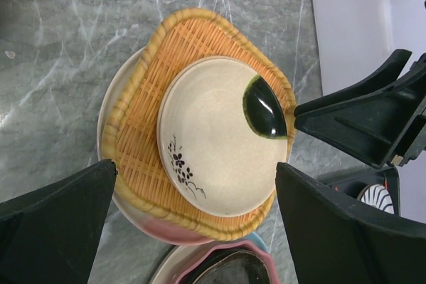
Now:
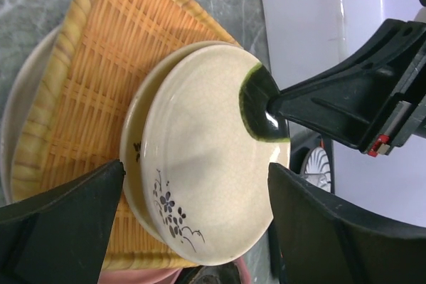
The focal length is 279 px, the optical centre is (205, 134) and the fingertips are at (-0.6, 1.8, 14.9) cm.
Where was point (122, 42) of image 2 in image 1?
[184, 59]
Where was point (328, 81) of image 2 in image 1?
[350, 102]
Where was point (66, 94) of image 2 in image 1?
[142, 88]
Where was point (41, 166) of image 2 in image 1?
[120, 130]
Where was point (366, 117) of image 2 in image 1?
[388, 138]
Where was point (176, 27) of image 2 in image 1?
[226, 52]
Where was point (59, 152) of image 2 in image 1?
[132, 124]
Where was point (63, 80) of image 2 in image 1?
[141, 79]
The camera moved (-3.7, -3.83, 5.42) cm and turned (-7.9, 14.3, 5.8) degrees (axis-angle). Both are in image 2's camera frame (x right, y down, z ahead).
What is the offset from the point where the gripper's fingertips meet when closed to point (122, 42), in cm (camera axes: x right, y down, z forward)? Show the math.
In image 1: (184, 59)
Lens distortion: small
Corrected for the turn = (184, 59) rotated by (7.9, -14.3, -5.8) degrees = (97, 17)
Shift in x = 97 - 122 = -25 px
Pixels from centre = 97 - 205 = -108 px
Depth = (focal length * move right - pixels from centre * move ahead) / shift = (279 * (-3.7) - (-108) * 5.42) / (-25) = (-1032.3 - (-585.36)) / (-25) = -446.94 / (-25) = 17.9 cm
Right of the camera = (x - centre x) * depth / focal length = (122 - 205) * 17.9 / 279 = -5.3 cm
Down from the camera = (y - centre y) * depth / focal length = (42 - 134) * 17.9 / 279 = -5.9 cm
From the fingertips = (right, down, depth) - fingertips = (-5.3, -5.9, 17.9) - (-0.6, 1.8, 14.9) = (-4.7, -7.7, 3.0) cm
Would the fingertips close on that exact spot? no
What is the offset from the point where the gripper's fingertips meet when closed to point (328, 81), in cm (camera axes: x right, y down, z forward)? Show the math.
In image 1: (350, 102)
Lens distortion: small
Corrected for the turn = (350, 102) rotated by (7.9, -14.3, -5.8) degrees = (267, 56)
Shift in x = 267 - 328 = -61 px
Pixels from centre = 267 - 205 = 62 px
Depth = (focal length * move right - pixels from centre * move ahead) / shift = (279 * (-3.7) - 62 * 5.42) / (-61) = (-1032.3 - 336.04) / (-61) = -1368.34 / (-61) = 22.4 cm
Right of the camera = (x - centre x) * depth / focal length = (328 - 205) * 22.4 / 279 = 9.9 cm
Down from the camera = (y - centre y) * depth / focal length = (81 - 134) * 22.4 / 279 = -4.3 cm
From the fingertips = (right, down, depth) - fingertips = (9.9, -4.3, 22.4) - (-0.6, 1.8, 14.9) = (10.5, -6.1, 7.5) cm
Would the fingertips close on that exact spot? no
